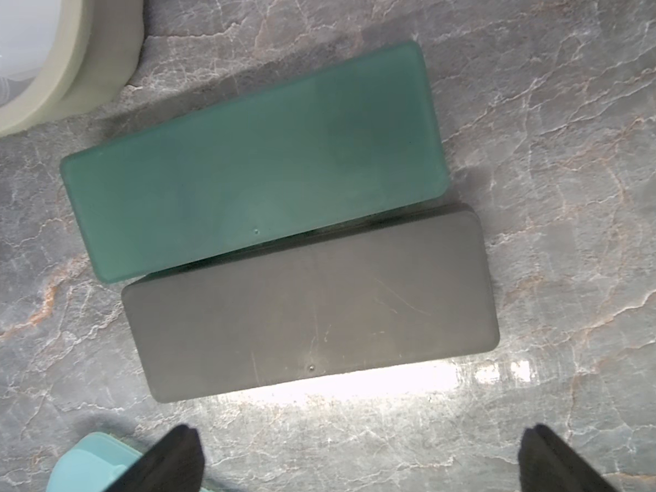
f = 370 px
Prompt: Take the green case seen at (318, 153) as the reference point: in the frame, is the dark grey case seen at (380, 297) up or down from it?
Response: down

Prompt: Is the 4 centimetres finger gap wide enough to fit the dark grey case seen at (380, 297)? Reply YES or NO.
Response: NO

